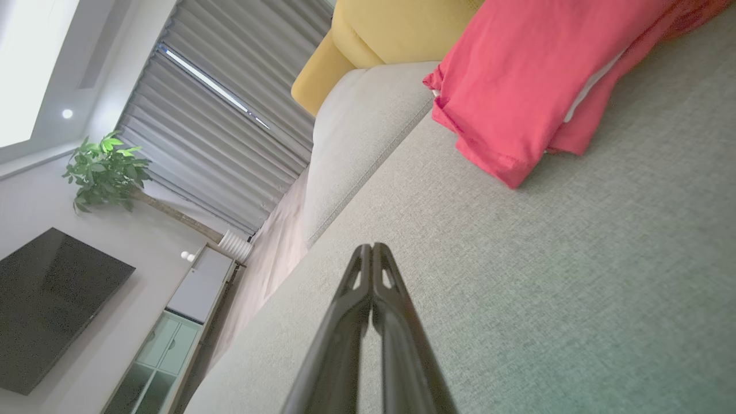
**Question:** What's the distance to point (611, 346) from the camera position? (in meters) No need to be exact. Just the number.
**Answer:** 0.1

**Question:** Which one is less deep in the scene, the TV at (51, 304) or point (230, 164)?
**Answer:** TV at (51, 304)

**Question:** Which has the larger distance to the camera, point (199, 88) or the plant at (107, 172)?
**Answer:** point (199, 88)

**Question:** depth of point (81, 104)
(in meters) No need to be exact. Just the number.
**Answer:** 2.9

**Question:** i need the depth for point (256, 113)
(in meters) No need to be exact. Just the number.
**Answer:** 3.4

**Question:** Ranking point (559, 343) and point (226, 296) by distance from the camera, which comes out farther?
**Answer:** point (226, 296)

